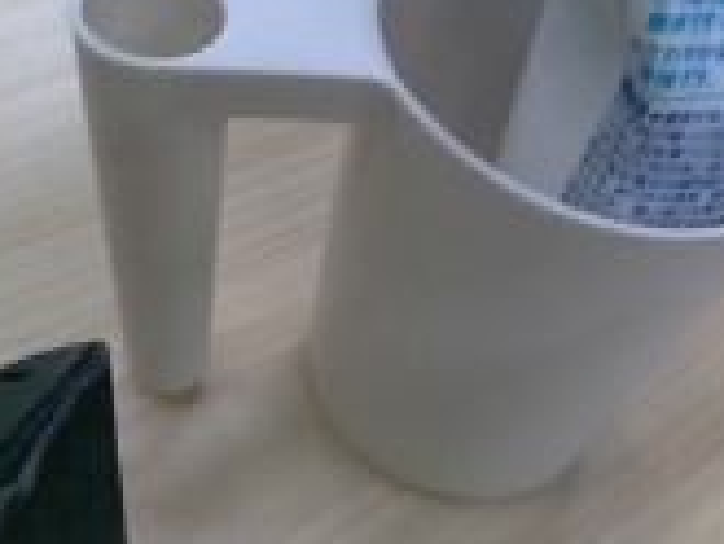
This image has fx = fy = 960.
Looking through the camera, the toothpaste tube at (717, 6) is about 122 millimeters away.
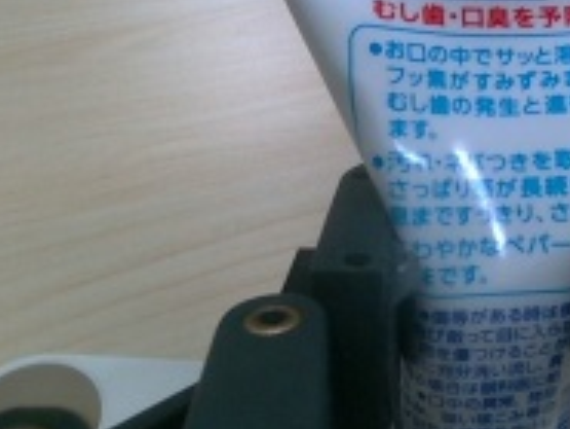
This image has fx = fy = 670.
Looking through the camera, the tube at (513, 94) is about 78 millimeters away.
